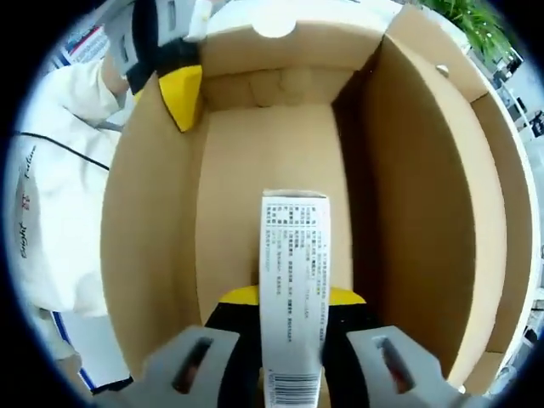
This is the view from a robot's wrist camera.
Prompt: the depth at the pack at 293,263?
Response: about 2.5 in

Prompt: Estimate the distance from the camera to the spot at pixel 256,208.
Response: about 5.4 in

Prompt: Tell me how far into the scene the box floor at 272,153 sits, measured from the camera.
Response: about 5.7 in

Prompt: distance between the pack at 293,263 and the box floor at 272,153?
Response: about 4.2 in

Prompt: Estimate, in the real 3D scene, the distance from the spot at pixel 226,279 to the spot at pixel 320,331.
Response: about 3.6 in

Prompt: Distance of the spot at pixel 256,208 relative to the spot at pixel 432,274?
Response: about 4.9 in

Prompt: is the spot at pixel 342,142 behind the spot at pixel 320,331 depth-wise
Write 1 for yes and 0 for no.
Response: 1

